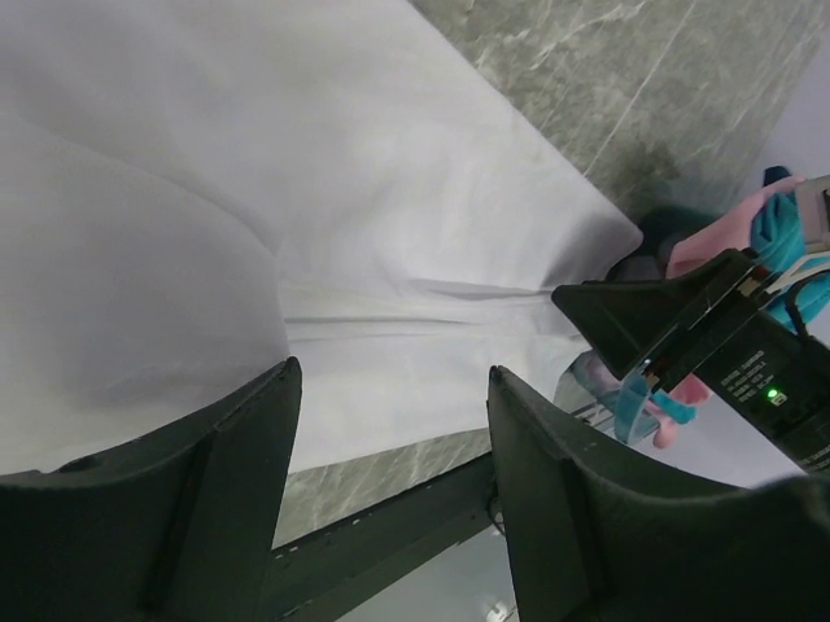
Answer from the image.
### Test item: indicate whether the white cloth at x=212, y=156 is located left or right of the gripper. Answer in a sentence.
To bring the tool in line with the white cloth at x=212, y=156, nudge it left.

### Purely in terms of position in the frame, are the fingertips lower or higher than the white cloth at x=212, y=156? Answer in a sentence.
The fingertips are lower in the frame.

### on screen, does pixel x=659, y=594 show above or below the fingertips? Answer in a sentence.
Pixel x=659, y=594 appears below the fingertips in the photo.

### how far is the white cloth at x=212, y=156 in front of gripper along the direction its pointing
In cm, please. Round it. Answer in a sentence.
The white cloth at x=212, y=156 lies ahead of the gripper tips, along the gripper axis, by 7 cm.

